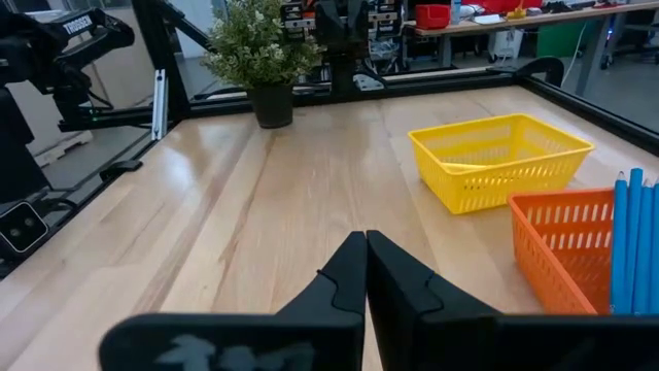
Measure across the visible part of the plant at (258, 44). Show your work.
True size ≈ 16.8 cm
Edges: (210, 44), (314, 44)
Size in pixels = 314 − 210 = 104 px
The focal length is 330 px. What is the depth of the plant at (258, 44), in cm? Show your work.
Distance = focal length × true size ÷ size in pixels = 330 × 16.8 ÷ 104 = 53.3 cm
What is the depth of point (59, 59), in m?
0.606
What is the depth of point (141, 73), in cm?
367.5
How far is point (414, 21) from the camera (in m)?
2.322
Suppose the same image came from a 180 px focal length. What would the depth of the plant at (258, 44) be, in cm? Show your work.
Distance = focal length × true size ÷ size in pixels = 180 × 16.8 ÷ 104 = 29.1 cm
